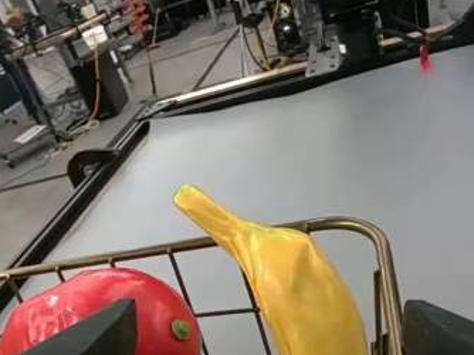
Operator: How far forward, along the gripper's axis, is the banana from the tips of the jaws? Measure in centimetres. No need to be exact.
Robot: 5 cm along the approach axis.
